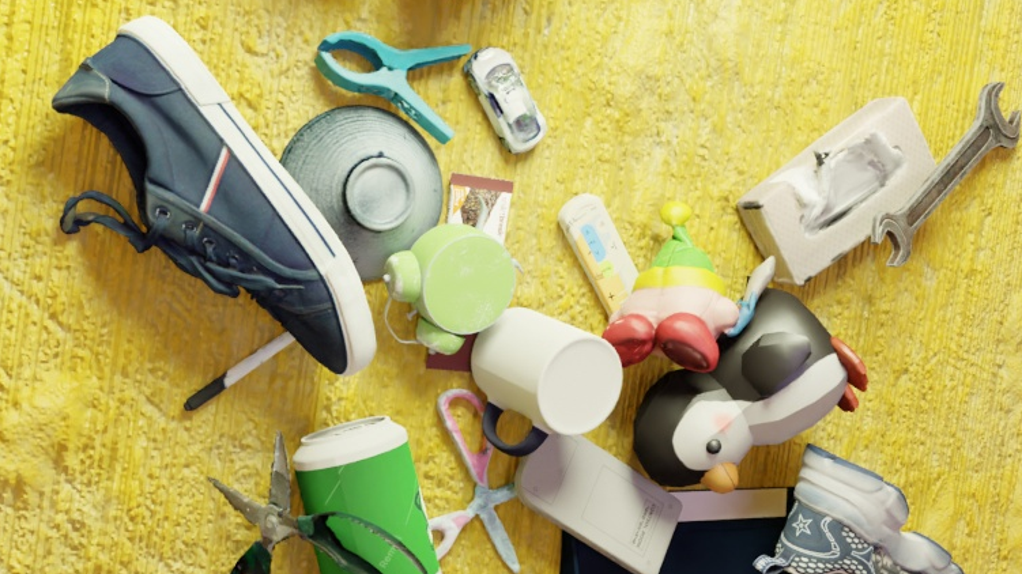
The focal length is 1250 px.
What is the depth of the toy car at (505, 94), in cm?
99.3
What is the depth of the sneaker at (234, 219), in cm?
87.7
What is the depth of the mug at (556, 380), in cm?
97.5
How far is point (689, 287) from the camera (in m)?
0.960
